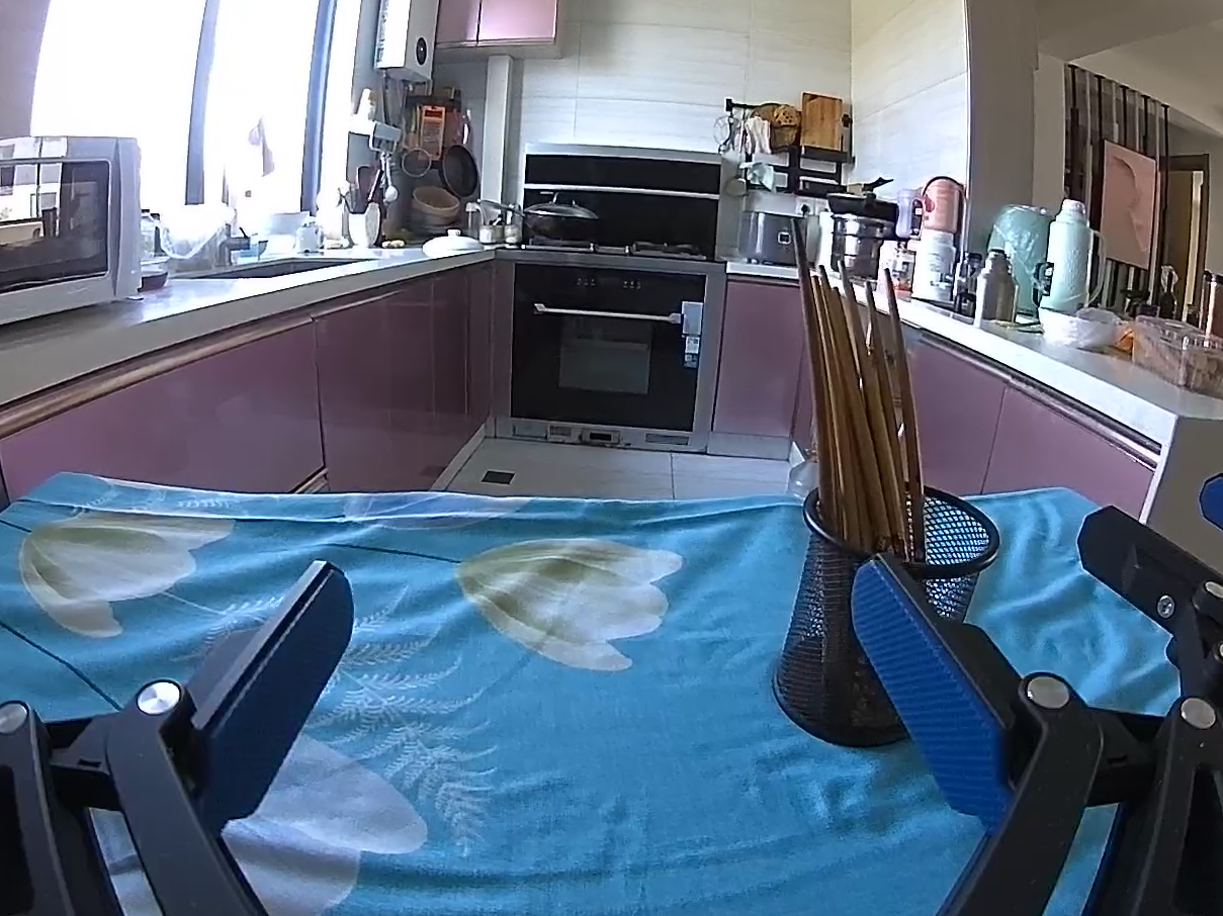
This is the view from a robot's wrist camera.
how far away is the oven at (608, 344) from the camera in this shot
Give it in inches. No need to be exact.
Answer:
98
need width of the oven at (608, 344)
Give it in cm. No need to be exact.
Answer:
86
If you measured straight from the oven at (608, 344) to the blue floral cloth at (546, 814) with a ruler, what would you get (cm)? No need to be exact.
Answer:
232
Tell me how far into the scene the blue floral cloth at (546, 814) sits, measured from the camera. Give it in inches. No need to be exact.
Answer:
8
